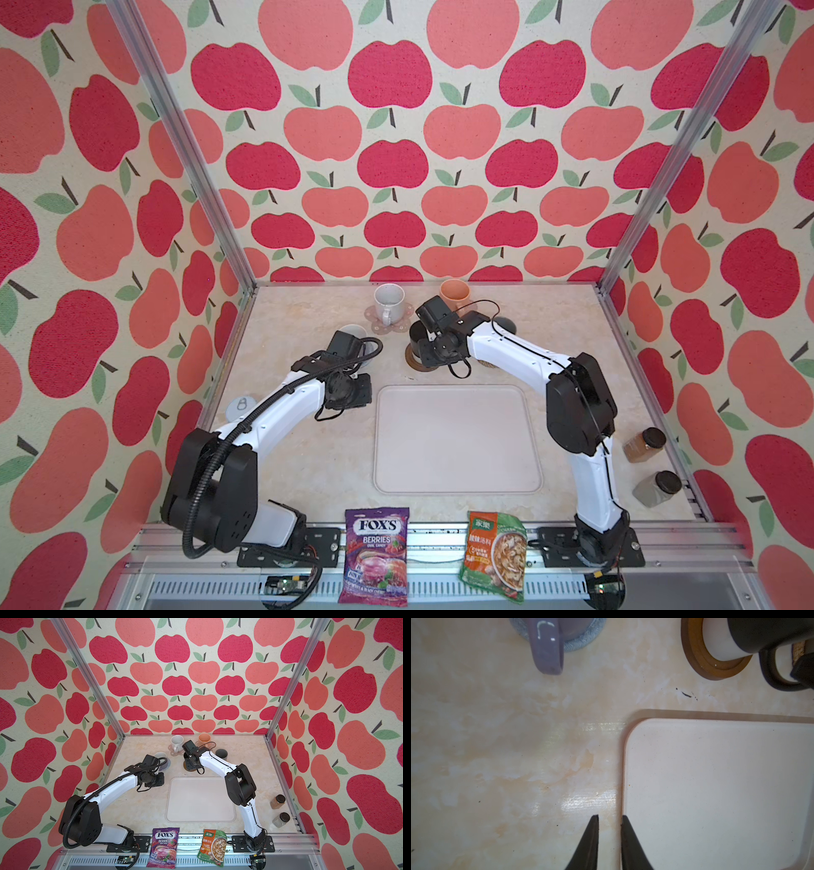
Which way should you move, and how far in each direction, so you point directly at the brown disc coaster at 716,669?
13.8 cm to the right, then 8.5 cm up
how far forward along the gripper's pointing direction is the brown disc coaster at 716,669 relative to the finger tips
13.5 cm
